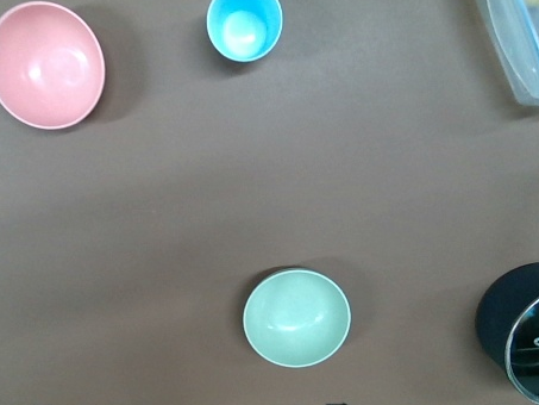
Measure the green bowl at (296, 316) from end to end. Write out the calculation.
Physical span ≈ 13.6 cm
Opposite edges: (260, 354), (332, 282)
Span in the image = sqrt((332 - 260)^2 + (354 - 282)^2) = 102 px
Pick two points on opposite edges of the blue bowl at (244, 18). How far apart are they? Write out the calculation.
Physical span ≈ 8.1 cm
Opposite edges: (207, 20), (282, 20)
Span in the image = 282 - 207 = 75 px
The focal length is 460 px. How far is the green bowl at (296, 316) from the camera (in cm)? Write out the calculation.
Depth = focal length * physical span / span in the image = 460 * 13.6 / 102 = 61.3 cm
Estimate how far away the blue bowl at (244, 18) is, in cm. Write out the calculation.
Depth = focal length * physical span / span in the image = 460 * 8.1 / 75 = 49.7 cm
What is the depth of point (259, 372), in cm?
66.7
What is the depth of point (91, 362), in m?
0.68
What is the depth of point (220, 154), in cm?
58.3
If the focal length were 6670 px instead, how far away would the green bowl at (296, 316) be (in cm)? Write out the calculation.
Depth = focal length * physical span / span in the image = 6670 * 13.6 / 102 = 889.3 cm
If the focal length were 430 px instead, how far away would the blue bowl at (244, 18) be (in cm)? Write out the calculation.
Depth = focal length * physical span / span in the image = 430 * 8.1 / 75 = 46.4 cm
